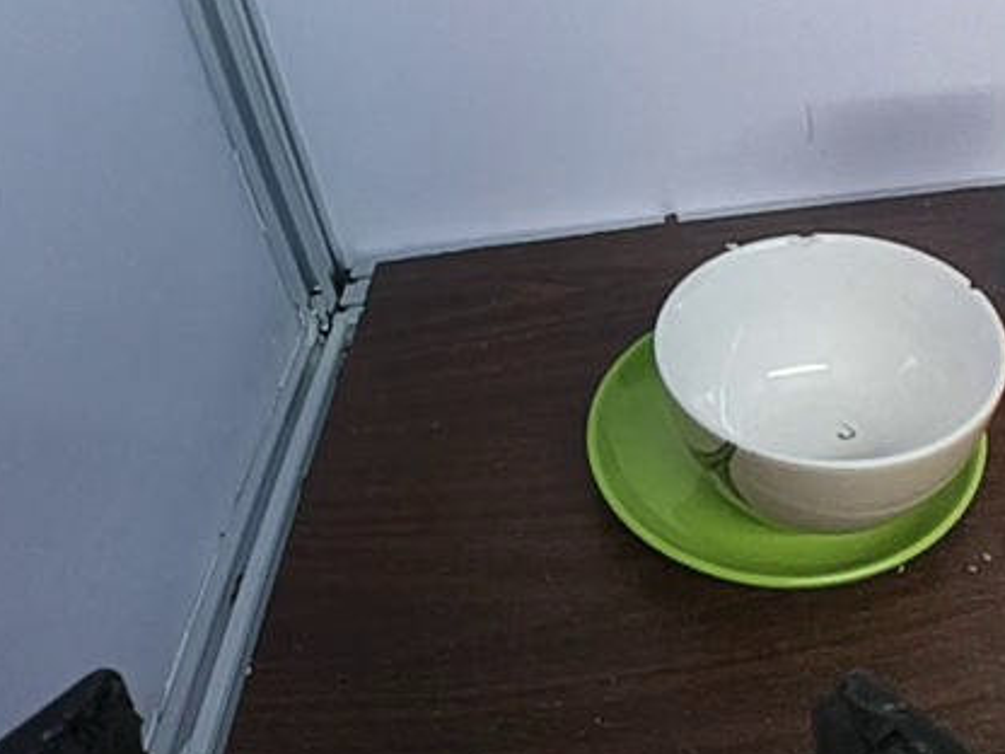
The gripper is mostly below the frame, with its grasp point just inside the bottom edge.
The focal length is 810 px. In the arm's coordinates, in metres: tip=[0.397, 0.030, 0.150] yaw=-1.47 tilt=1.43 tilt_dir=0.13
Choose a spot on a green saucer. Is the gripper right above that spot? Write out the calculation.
Green saucer: pixel (655, 484)
Where the gripper would land: below the image
Gap right in the image ≈ 0.040 m
Gap up in the image ≈ 0.155 m
Image right, in the arm's axes = (cos(yaw), sin(yaw)) = (cos(-1.47), sin(-1.47)) = (0.101, -0.995)
Image up, in the arm's axes = (-sin(yaw), cos(yaw)) = (0.995, 0.101)
Move = gap right * image right + gap up * image up = 0.040 * (0.101, -0.995) + 0.155 * (0.995, 0.101) = (0.158, -0.024) m
New position = tip + move = (0.397, 0.030) + (0.158, -0.024) = (0.555, 0.006) m
Length of the move = sqrt(0.158^2 + (-0.024)^2) = 0.160 m
Lined up (within 0.02 m)? 0.160 >= 0.02, so no
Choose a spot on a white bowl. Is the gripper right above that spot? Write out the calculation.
White bowl: pixel (832, 363)
Where the gripper would land: below the image
Gap right in the image ≈ 0.116 m
Gap up in the image ≈ 0.182 m
Image right, in the arm's axes = (cos(yaw), sin(yaw)) = (cos(-1.47), sin(-1.47)) = (0.101, -0.995)
Image up, in the arm's axes = (-sin(yaw), cos(yaw)) = (0.995, 0.101)
Move = gap right * image right + gap up * image up = 0.116 * (0.101, -0.995) + 0.182 * (0.995, 0.101) = (0.193, -0.097) m
New position = tip + move = (0.397, 0.030) + (0.193, -0.097) = (0.590, -0.067) m
Length of the move = sqrt(0.193^2 + (-0.097)^2) = 0.216 m
Lined up (within 0.02 m)? 0.216 >= 0.02, so no
